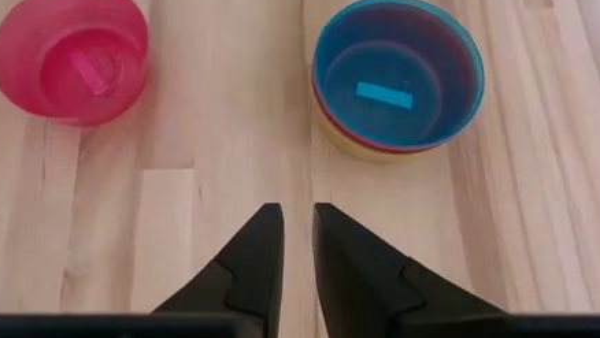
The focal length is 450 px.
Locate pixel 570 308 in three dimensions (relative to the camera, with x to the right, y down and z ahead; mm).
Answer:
(197, 102, 348)

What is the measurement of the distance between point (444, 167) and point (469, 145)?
0.030 m

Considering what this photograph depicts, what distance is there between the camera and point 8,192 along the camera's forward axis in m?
0.320

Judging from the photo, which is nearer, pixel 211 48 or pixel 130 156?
pixel 130 156

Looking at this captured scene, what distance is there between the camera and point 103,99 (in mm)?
346

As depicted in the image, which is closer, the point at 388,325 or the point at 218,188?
the point at 388,325

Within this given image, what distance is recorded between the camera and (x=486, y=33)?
1.338 feet

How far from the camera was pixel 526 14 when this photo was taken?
0.419 meters

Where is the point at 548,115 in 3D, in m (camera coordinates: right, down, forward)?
(0.209, -0.046, 0.391)

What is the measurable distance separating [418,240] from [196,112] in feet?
0.655

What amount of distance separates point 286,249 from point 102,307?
137 mm

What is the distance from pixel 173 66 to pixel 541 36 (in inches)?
13.02

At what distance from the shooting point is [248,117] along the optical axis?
1.177ft

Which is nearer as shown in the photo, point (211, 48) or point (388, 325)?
point (388, 325)

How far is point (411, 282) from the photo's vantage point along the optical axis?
0.229 feet

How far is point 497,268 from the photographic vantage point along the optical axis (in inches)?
13.75

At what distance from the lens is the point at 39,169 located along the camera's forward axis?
32.8cm

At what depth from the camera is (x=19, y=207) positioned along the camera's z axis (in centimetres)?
31.8

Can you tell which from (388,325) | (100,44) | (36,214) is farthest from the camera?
(100,44)

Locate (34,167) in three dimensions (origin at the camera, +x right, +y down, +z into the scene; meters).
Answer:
(-0.206, -0.001, 0.328)

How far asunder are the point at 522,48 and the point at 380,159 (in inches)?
7.00

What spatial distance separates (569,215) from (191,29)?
34.5 cm

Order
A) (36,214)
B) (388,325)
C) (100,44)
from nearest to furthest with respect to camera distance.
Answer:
(388,325), (36,214), (100,44)
